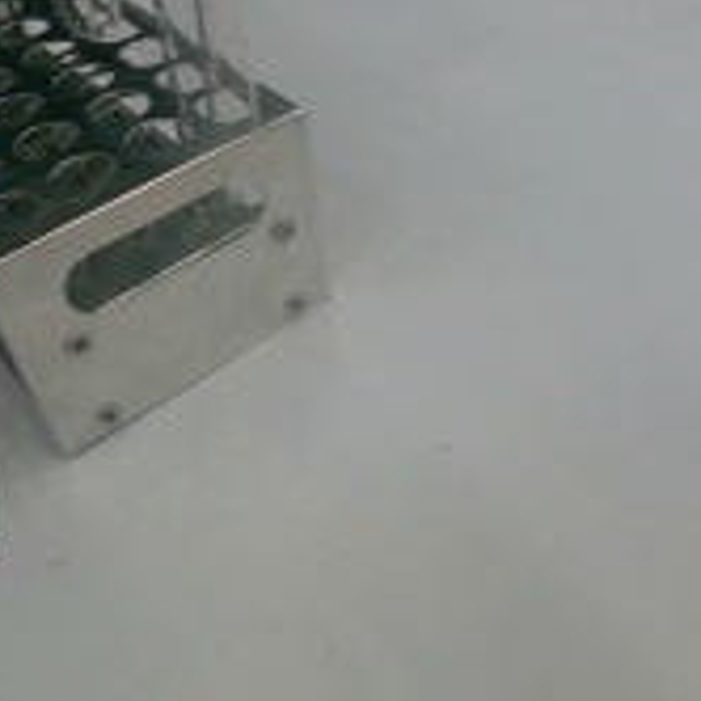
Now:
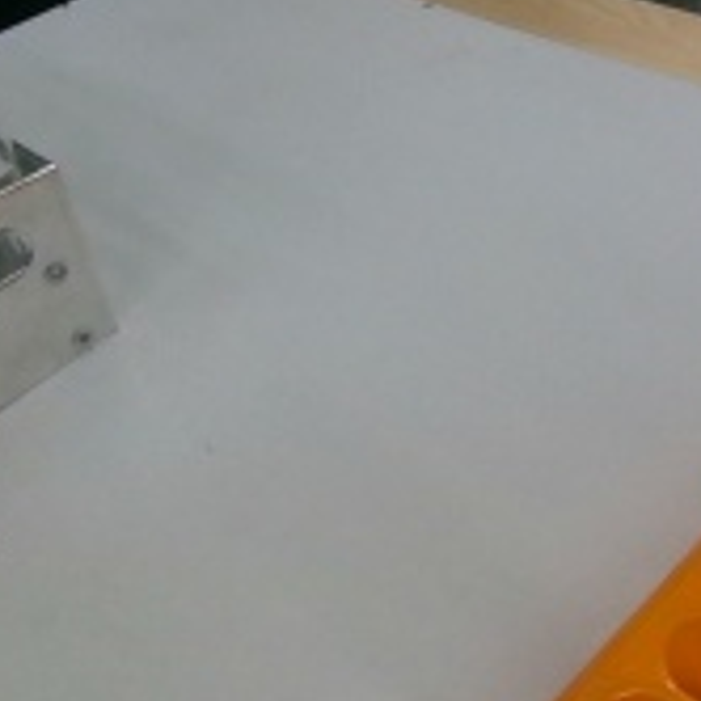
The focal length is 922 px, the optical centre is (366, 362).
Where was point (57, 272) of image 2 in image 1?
[284, 229]
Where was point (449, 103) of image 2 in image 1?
[695, 70]
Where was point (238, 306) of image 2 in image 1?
[467, 283]
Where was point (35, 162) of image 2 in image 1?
[280, 105]
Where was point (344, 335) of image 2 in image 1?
[593, 331]
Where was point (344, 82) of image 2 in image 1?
[569, 36]
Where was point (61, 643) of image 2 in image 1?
[286, 661]
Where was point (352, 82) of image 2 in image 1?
[579, 37]
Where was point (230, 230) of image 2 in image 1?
[451, 194]
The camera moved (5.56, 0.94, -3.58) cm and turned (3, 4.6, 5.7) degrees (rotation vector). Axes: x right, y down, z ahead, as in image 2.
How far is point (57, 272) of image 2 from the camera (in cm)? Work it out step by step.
Same point in image 1: (284, 229)
Lens distortion: small
Without the rotation = (284, 229) rotated by (-3, -4.6, -5.7) degrees = (199, 289)
Shift in x = 199 − 57 = 142 px
Pixels from centre = 199 − 366 = -167 px
Depth = (focal length × move right − pixels from centre × move ahead) ÷ shift = (922 × 5.56 − (-167) × (-3.58)) ÷ 142 = (5126.32 − 597.86) ÷ 142 = 4528.46 ÷ 142 = 31.9 cm
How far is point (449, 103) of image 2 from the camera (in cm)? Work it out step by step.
Same point in image 1: (695, 70)
Lens distortion: small
Without the rotation = (695, 70) rotated by (-3, -4.6, -5.7) degrees = (583, 102)
Shift in x = 583 − 449 = 134 px
Pixels from centre = 583 − 366 = 217 px
Depth = (focal length × move right − pixels from centre × move ahead) ÷ shift = (922 × 5.56 − 217 × (-3.58)) ÷ 134 = (5126.32 − (-776.86)) ÷ 134 = 5903.18 ÷ 134 = 44.1 cm
